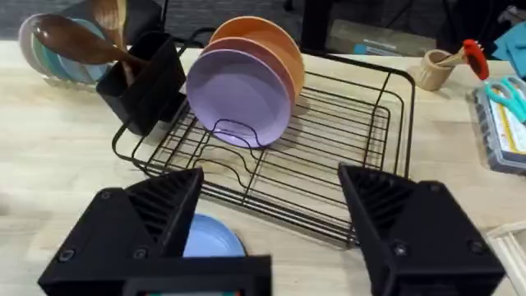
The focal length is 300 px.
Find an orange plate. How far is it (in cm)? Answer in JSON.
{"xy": [252, 28], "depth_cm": 48.3}
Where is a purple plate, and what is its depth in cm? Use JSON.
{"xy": [236, 90], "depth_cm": 48.6}
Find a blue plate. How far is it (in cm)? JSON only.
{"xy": [212, 242], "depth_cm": 43.8}
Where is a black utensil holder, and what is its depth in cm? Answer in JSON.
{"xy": [145, 102], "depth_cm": 47.6}
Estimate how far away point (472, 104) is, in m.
0.60
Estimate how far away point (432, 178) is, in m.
0.51
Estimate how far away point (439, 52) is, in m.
0.60
